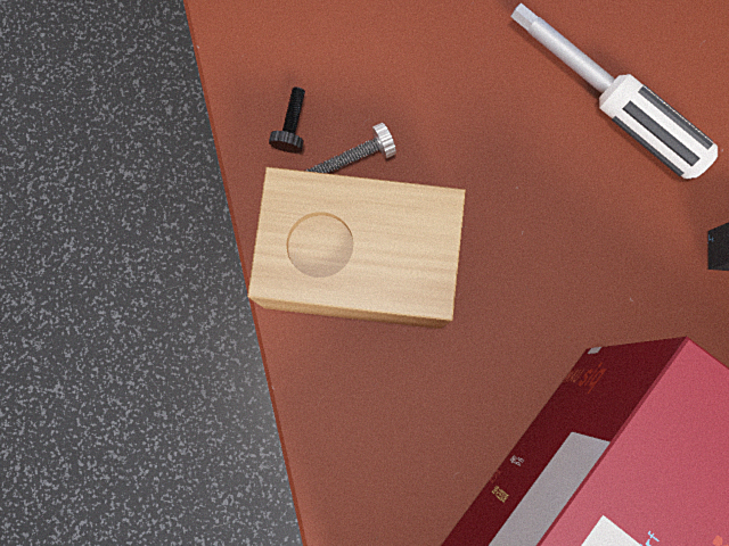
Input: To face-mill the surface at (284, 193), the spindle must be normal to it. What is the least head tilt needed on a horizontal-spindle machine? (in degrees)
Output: 90
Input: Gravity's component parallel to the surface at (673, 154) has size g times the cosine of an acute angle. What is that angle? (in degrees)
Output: 23
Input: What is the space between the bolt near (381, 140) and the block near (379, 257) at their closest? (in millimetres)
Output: 4
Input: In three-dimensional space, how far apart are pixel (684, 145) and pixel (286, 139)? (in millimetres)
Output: 162
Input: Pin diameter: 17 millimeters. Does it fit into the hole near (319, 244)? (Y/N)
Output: Y.
